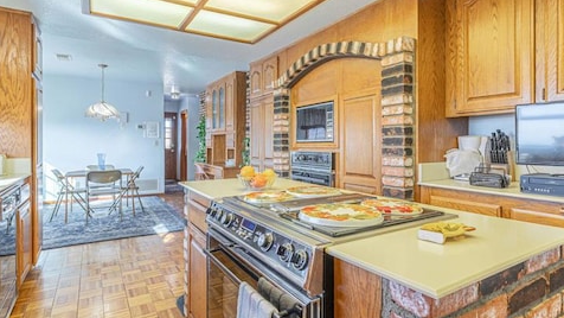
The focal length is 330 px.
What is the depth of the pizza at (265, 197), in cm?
165.1
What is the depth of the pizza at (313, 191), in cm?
185.8
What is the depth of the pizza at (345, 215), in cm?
116.0
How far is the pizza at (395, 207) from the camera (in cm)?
138.5
